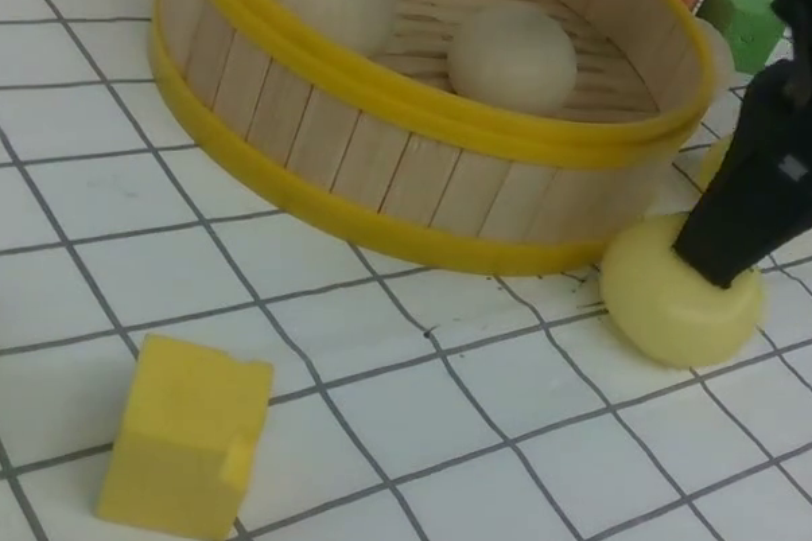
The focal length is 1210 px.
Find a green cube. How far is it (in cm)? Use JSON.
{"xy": [733, 7], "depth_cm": 62.3}
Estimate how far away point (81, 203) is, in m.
0.392
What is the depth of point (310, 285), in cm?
40.2
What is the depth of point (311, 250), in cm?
41.6
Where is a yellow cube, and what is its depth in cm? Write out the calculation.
Position in the image: (177, 481)
Edges: (162, 532), (210, 348)
Span in the image = √((210 − 162)² + (532 − 348)²) = 190 px
Physical span ≈ 4.8 cm
Distance = focal length × physical span ÷ span in the image = 1210 × 4.8 ÷ 190 = 30.6 cm
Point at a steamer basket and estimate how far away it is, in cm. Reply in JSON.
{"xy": [463, 185], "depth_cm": 40.9}
